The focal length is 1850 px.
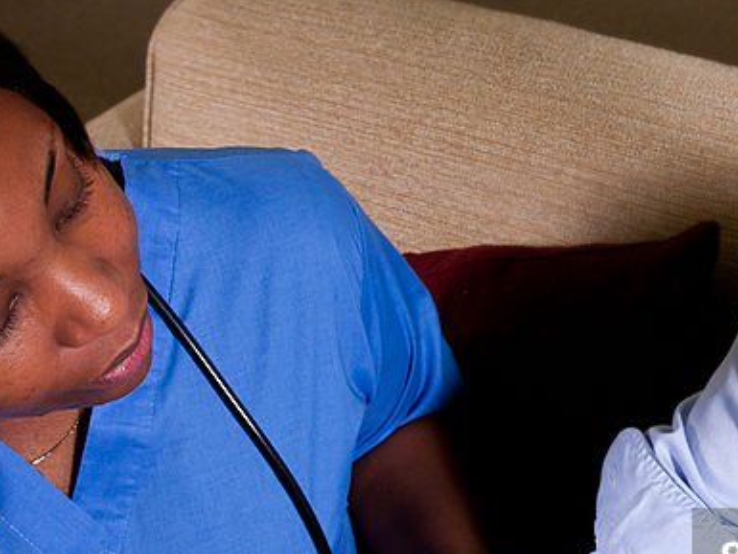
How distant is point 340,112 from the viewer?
173 centimetres

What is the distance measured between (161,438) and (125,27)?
8.51 feet

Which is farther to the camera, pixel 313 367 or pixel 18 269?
pixel 313 367

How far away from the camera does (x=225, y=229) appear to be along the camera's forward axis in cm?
134

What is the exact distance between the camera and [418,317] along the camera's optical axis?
4.62 ft

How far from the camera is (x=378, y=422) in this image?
4.64 ft

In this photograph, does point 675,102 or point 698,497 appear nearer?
point 698,497

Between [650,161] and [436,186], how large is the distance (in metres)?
0.23

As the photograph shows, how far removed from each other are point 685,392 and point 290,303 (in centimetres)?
29

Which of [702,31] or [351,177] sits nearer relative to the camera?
[351,177]

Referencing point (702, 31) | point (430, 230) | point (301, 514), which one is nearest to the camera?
point (301, 514)

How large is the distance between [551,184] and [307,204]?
26 centimetres

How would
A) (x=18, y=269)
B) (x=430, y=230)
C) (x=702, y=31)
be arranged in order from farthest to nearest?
1. (x=702, y=31)
2. (x=430, y=230)
3. (x=18, y=269)

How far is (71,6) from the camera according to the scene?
3897 mm

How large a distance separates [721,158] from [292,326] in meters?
0.37

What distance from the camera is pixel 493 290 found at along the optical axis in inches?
57.3

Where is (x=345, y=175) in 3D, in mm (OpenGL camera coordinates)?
(-21, 94, -1721)

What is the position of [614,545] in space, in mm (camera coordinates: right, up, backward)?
(160, -175, -1192)

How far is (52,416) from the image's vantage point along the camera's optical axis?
129 cm

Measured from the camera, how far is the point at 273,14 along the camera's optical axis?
1.85 metres

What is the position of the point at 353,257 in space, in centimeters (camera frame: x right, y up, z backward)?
(-1, 1, -136)

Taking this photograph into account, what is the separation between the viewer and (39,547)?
1.27 metres

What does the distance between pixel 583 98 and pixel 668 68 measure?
2.9 inches
